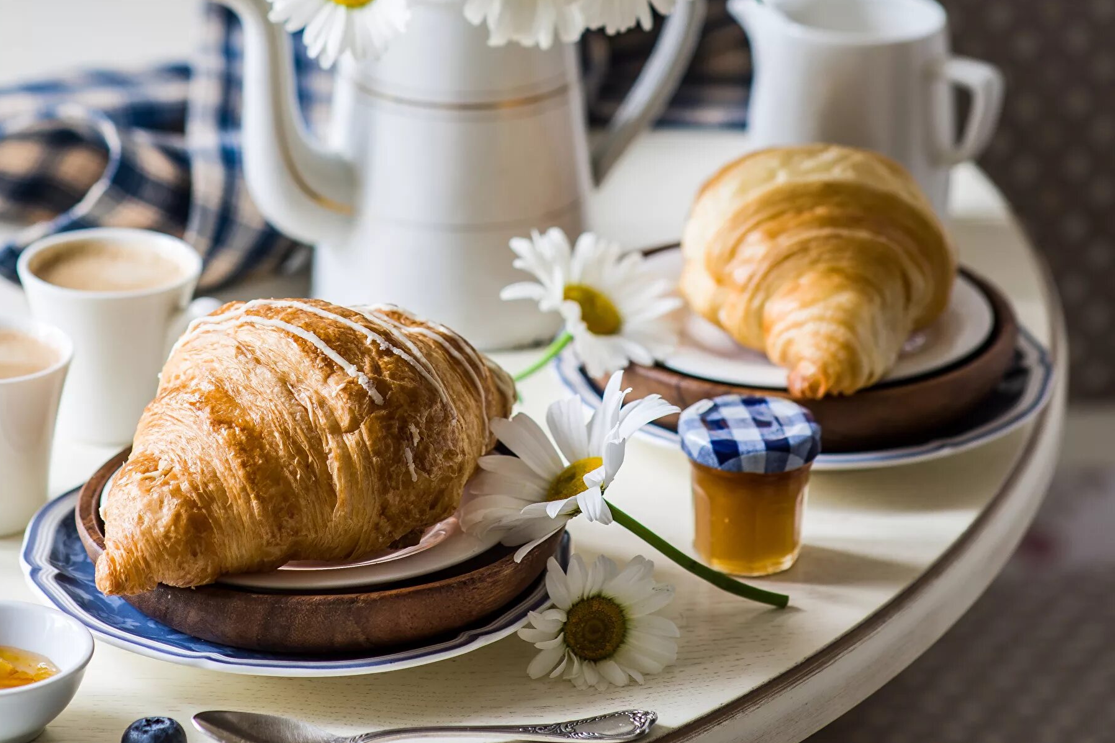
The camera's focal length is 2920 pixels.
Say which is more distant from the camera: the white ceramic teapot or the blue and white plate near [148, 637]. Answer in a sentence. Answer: Given the white ceramic teapot and the blue and white plate near [148, 637], the farther one from the lens is the white ceramic teapot.
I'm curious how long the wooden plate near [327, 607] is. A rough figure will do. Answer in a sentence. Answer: A ruler laid along the wooden plate near [327, 607] would read about 5in.
